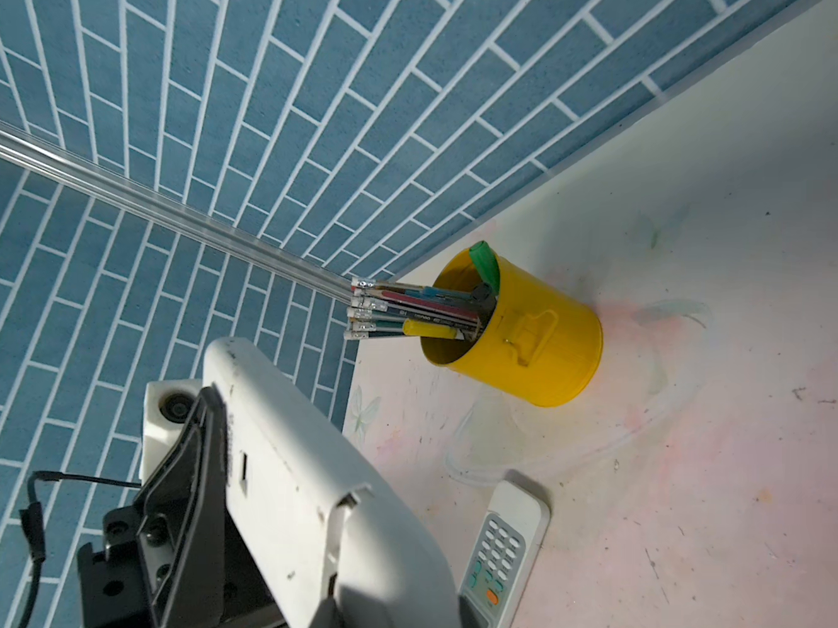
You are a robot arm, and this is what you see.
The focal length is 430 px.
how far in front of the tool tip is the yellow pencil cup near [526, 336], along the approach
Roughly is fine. 22 cm forward.
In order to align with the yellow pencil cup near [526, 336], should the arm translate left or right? Should be right.
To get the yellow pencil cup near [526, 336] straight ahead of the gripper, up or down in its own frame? Move down.
